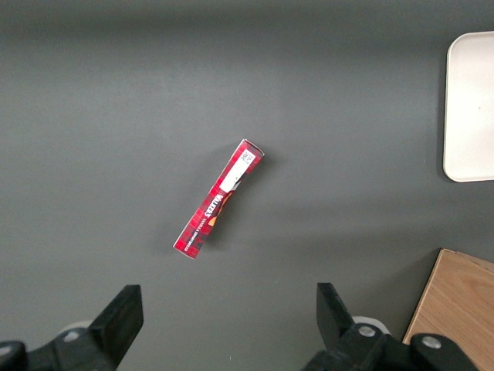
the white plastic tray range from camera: 56.4 centimetres
